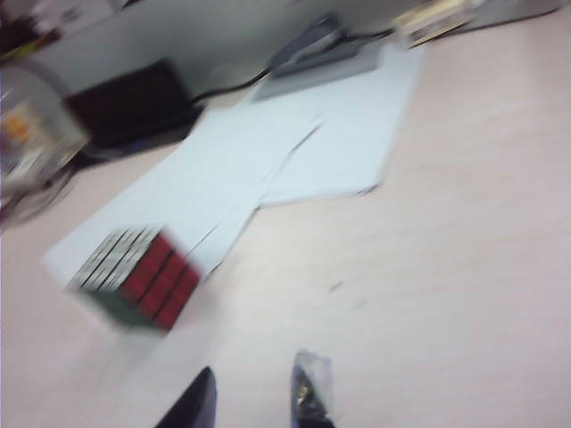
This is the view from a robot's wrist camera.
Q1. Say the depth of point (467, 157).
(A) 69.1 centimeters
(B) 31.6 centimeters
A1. B

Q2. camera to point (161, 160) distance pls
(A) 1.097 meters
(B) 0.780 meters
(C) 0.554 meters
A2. C

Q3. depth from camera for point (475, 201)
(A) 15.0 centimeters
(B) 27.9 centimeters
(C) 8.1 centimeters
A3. B

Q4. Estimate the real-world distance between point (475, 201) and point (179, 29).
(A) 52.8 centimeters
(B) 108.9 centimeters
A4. A

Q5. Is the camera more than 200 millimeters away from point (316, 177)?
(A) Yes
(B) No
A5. A

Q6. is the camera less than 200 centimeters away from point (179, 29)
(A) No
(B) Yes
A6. B

